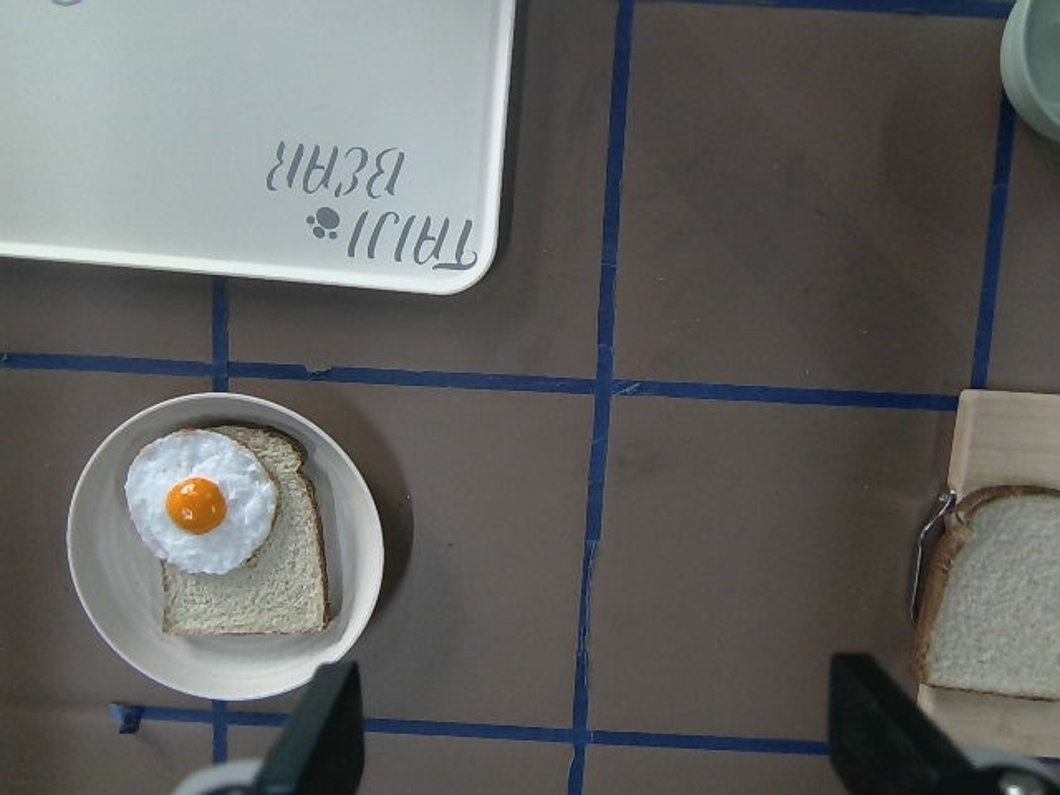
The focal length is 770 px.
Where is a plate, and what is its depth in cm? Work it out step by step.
Position in the image: (116, 572)
Edges: (68, 546), (381, 546)
Apparent size = 381 - 68 = 313 px
Real size ~ 19.6 cm
Depth = focal length * real size / apparent size = 770 * 19.6 / 313 = 48.2 cm
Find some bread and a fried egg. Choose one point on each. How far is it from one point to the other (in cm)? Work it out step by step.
Bread: pixel (987, 628), depth ~ 47.3 cm
Fried egg: pixel (201, 492), depth ~ 46.6 cm
Gap in the image plane ~ 49.2 cm
Depth gap = 47.3 - 46.6 = 0.7 cm
Distance = sqrt(gap in the image plane**2 + depth gap**2) = sqrt(49.2**2 + 0.7**2) = 49.2 cm
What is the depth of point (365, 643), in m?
0.511
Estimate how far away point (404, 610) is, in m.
0.508
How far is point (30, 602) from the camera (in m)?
0.511
